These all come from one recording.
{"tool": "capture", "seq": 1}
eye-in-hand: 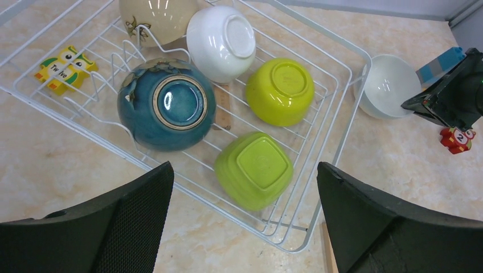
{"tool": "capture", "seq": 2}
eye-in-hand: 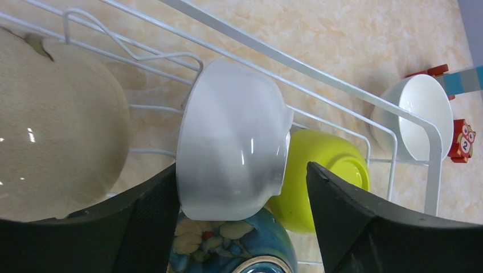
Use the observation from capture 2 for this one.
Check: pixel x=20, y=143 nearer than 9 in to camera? yes
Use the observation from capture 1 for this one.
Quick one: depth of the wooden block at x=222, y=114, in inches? approximately 15 in
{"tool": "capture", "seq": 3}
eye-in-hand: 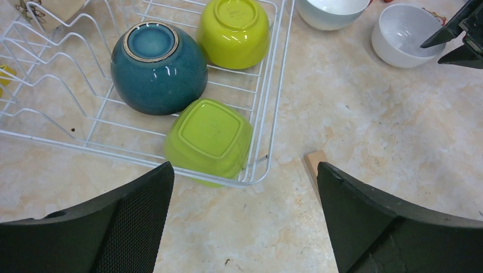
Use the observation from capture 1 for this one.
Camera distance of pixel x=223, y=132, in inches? approximately 16 in
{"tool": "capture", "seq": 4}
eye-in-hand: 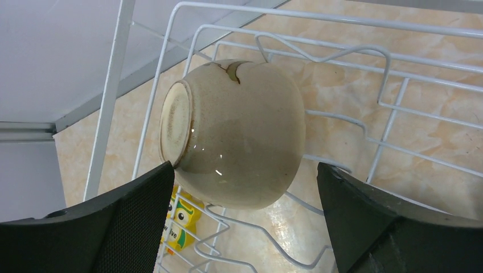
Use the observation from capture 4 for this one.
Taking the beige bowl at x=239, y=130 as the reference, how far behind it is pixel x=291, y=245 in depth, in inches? approximately 4 in
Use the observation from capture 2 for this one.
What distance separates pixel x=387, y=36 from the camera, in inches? approximately 15 in
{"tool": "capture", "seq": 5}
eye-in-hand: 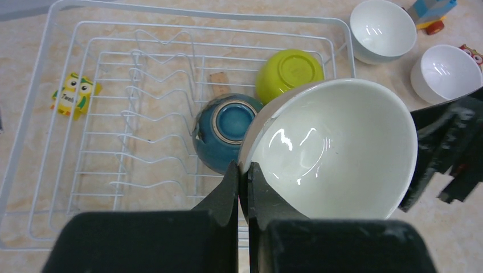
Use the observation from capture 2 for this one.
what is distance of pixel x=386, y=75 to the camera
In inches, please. approximately 15 in
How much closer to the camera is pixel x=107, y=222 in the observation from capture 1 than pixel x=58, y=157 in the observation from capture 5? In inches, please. 12 in
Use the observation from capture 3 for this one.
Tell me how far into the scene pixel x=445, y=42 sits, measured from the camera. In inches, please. approximately 14 in
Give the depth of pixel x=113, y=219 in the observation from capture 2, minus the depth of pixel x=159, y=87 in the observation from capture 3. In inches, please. -8 in
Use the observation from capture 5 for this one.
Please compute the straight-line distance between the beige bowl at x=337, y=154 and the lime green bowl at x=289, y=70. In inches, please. approximately 8 in
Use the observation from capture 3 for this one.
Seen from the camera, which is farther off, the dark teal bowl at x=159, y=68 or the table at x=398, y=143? the table
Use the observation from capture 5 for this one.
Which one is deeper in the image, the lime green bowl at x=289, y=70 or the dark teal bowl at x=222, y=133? the lime green bowl
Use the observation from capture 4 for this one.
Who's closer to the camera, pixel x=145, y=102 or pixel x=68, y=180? pixel x=145, y=102
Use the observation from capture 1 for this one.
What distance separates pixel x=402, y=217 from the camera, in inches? approximately 3 in
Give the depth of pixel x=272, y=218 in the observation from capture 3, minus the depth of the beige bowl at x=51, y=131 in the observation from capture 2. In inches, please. 8 in
